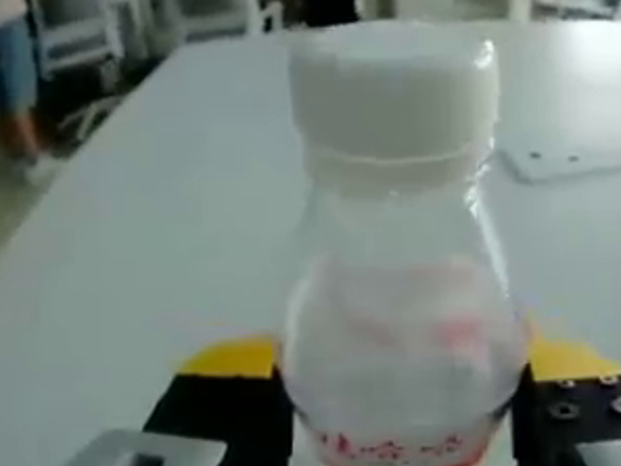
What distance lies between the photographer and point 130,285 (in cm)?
28.3

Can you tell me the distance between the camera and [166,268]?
0.294 meters

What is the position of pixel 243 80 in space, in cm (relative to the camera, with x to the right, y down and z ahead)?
(-9.8, -20.8, 59.2)

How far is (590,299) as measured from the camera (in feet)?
0.715

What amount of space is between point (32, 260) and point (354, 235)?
337 millimetres

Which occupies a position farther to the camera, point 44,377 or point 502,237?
point 502,237

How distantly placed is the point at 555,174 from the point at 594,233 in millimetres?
79

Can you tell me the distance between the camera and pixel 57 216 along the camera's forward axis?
36.0 centimetres

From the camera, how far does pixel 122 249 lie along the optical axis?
313 mm

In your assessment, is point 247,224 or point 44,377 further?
point 247,224

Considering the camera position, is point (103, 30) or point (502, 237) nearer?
point (502, 237)

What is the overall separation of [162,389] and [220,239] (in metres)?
0.125

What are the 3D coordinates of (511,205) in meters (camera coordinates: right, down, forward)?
(0.145, -0.017, 0.299)

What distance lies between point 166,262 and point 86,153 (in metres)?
0.245

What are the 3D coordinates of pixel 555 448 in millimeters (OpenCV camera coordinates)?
(39, 39, 62)

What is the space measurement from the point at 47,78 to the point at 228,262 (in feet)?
7.826

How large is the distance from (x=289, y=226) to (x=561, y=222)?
192 mm

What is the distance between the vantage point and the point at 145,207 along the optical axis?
35.6cm

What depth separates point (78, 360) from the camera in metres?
0.233

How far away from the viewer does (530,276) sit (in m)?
0.242

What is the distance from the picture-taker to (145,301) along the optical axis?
26.9 cm

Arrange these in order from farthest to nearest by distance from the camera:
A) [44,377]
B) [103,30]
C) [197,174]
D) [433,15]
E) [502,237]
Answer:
[433,15], [103,30], [197,174], [502,237], [44,377]

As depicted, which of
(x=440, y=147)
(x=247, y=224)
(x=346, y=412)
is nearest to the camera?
(x=440, y=147)
